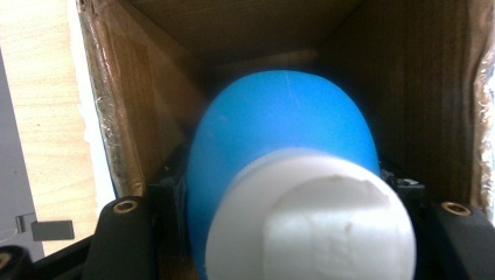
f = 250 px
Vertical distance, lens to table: 0.232 m
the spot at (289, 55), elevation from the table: 0.017 m
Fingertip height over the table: 0.120 m
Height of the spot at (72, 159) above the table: 0.000 m
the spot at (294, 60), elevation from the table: 0.016 m
